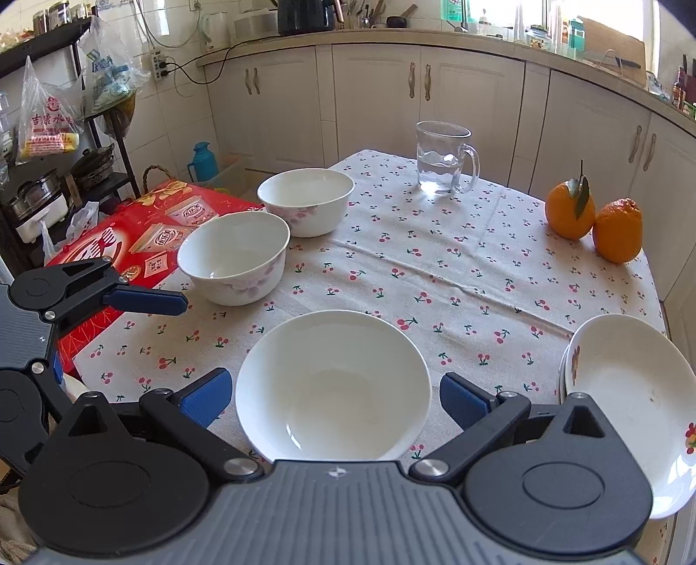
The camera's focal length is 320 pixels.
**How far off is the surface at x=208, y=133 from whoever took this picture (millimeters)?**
1625

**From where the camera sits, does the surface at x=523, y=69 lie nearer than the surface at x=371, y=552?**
No.

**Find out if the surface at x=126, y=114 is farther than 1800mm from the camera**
No.

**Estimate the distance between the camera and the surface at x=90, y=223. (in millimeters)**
800

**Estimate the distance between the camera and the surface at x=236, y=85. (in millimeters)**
1363

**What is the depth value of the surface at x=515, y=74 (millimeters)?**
747

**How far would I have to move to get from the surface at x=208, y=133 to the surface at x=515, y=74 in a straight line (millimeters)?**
1618

